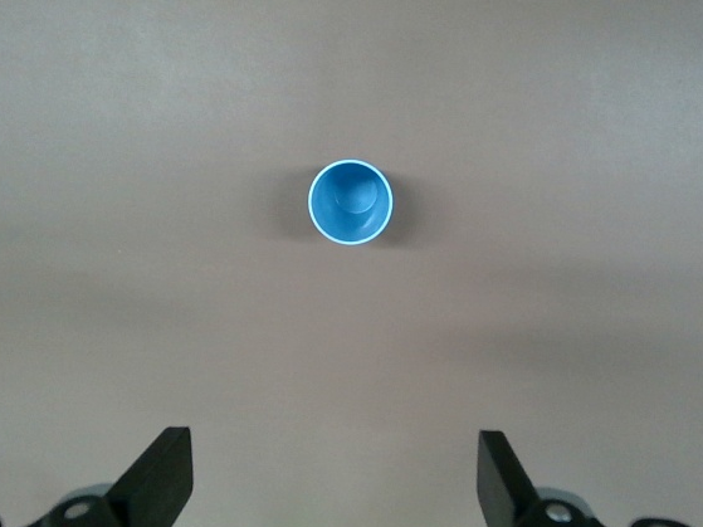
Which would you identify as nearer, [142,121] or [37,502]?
[142,121]

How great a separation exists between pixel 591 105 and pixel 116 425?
699 millimetres

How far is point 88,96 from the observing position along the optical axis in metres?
0.546

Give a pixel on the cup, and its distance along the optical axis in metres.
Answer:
(352, 203), 0.555 metres

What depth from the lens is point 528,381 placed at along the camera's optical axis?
0.598 meters

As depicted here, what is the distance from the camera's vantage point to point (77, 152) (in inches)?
22.12

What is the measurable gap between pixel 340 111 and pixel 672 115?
0.363m

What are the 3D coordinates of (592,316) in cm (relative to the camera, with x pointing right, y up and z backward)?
(29.1, -6.4, -57.2)

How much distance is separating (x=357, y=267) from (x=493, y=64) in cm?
26.8

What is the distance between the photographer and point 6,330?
24.44 inches

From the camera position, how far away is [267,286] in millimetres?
587

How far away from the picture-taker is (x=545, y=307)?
57.3cm

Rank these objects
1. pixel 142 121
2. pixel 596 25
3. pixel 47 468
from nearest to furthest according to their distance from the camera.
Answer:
pixel 596 25, pixel 142 121, pixel 47 468

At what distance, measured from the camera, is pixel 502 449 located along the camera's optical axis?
0.131 meters

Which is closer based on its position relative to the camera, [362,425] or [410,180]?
[410,180]

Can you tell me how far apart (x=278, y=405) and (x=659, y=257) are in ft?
1.629

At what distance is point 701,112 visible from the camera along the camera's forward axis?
0.510m

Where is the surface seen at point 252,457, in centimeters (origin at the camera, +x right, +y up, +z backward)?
(-13.1, -25.6, -64.6)
